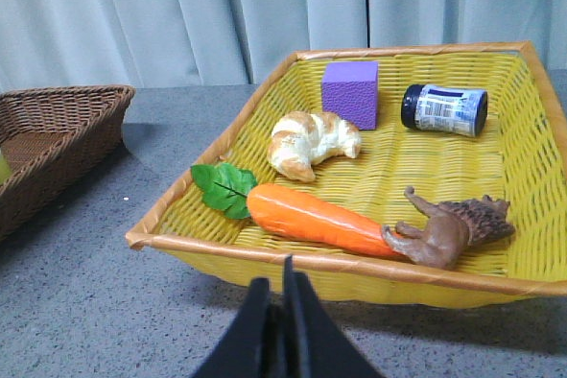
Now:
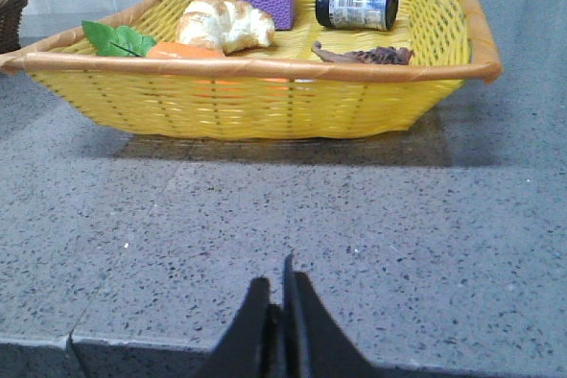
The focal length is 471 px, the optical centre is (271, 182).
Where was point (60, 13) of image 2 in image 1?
[152, 87]
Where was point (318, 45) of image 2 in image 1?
[411, 190]
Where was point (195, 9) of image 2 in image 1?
[286, 127]
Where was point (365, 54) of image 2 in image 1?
[461, 209]
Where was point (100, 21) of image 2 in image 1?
[204, 159]
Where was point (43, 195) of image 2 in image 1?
[164, 356]
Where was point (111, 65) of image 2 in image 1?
[227, 253]
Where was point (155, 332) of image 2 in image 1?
out of view
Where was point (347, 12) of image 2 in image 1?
[434, 121]
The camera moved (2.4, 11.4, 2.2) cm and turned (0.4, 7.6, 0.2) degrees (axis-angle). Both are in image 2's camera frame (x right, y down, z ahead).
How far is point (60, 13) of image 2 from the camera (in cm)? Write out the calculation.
Match in image 1: (152, 87)
Lens distortion: small
Corrected for the turn = (152, 87) rotated by (-0.4, -7.6, -0.2) degrees = (83, 87)
Shift in y = 87 - 13 = 74 px
Pixels from centre = 87 - 182 = -95 px
Depth = (focal length * move down - pixels from centre * move ahead) / shift = (471 * 11.4 - (-95) * 2.2) / 74 = (5369.4 - (-209)) / 74 = 5578.4 / 74 = 75.4 cm
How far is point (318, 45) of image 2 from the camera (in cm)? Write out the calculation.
Match in image 1: (411, 190)
Lens distortion: small
Corrected for the turn = (411, 190) rotated by (-0.4, -7.6, -0.2) degrees = (345, 193)
Shift in y = 193 - 45 = 148 px
Pixels from centre = 193 - 182 = 11 px
Depth = (focal length * move down - pixels from centre * move ahead) / shift = (471 * 11.4 - 11 * 2.2) / 148 = (5369.4 - 24.2) / 148 = 5345.2 / 148 = 36.1 cm
